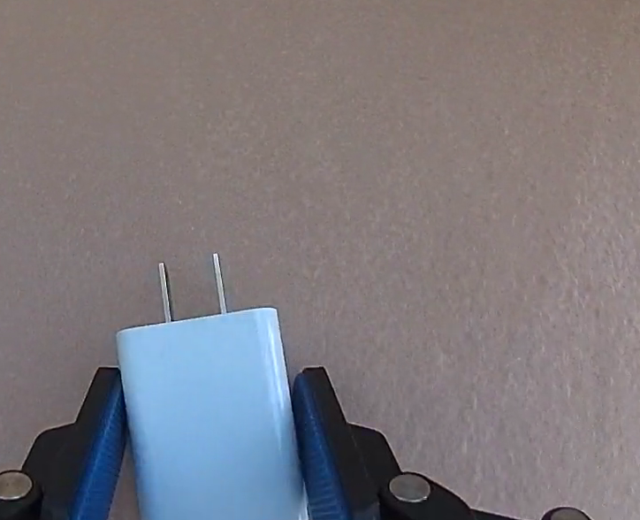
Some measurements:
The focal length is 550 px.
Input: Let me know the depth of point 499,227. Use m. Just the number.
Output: 0.137
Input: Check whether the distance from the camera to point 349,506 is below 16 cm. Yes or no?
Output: yes
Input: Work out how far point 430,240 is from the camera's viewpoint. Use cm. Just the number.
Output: 13.5
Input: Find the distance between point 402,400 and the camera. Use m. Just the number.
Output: 0.123
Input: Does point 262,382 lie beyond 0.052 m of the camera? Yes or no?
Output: yes
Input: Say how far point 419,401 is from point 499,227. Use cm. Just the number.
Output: 4.8
